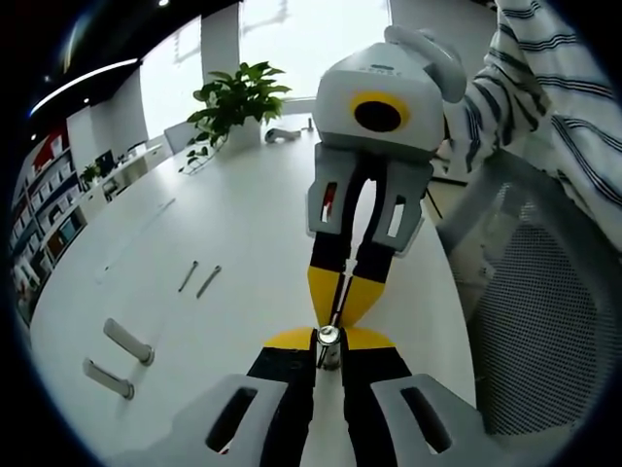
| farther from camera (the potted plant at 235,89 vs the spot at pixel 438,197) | spot at pixel 438,197 |
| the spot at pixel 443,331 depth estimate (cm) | 16 |
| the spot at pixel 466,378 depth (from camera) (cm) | 12 |
